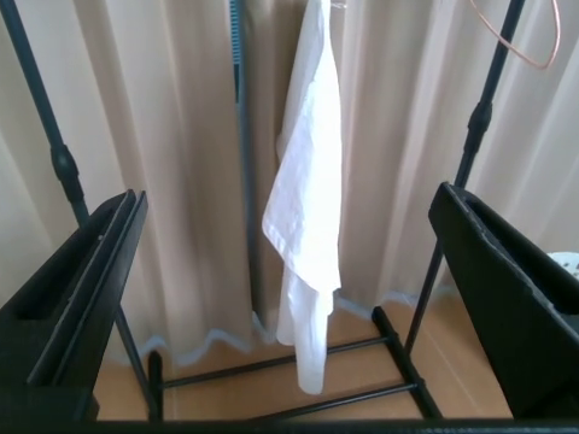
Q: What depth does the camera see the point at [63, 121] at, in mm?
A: 722mm
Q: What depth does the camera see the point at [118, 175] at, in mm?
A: 836mm
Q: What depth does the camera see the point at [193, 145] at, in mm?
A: 858mm
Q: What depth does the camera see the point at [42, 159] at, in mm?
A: 757mm
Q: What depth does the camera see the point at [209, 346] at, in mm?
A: 1279mm
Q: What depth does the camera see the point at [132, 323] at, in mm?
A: 1137mm
